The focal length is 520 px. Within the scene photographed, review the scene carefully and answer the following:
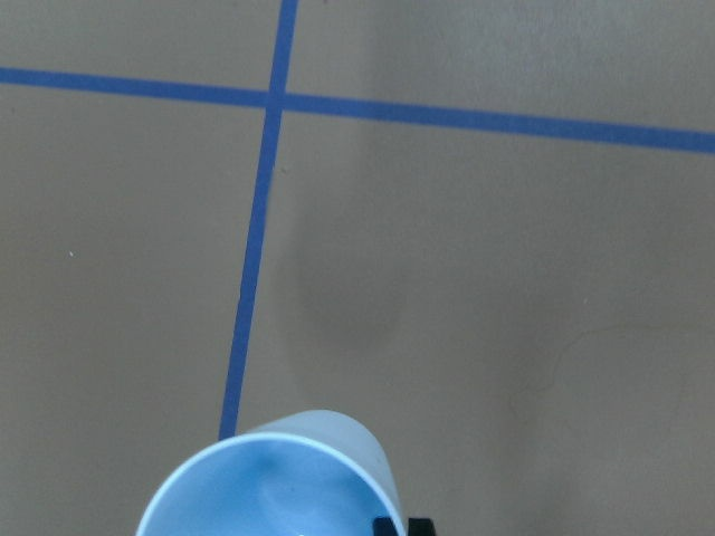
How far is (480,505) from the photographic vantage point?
277 millimetres

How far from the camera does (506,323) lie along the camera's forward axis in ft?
0.896

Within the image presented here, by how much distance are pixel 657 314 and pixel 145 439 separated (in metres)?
0.297

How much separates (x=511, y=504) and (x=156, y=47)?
330mm

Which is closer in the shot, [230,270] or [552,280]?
[552,280]

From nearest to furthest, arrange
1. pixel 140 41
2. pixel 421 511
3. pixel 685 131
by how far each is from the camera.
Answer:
pixel 685 131 → pixel 421 511 → pixel 140 41

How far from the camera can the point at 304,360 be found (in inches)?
11.61

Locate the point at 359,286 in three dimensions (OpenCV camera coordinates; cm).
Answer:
(0.1, 1.1, 28.8)

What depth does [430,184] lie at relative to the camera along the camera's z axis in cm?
27.9

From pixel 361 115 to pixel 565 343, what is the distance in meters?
0.164

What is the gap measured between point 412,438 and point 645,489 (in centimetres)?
12.0

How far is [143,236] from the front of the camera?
31.2cm

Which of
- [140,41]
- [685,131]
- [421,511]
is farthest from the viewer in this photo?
[140,41]

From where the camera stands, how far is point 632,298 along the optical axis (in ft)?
0.857

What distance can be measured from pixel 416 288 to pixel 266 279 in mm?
86

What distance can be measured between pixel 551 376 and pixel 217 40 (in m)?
0.266

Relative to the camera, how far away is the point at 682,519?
25.9cm

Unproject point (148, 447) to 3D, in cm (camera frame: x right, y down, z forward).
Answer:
(-12.8, 11.1, 31.5)

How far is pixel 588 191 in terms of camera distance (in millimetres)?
264

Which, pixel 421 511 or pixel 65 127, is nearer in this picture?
pixel 421 511

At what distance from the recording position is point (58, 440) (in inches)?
12.85

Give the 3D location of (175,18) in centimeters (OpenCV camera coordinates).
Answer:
(-10.8, -14.7, 30.5)

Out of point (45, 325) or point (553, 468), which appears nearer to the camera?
point (553, 468)
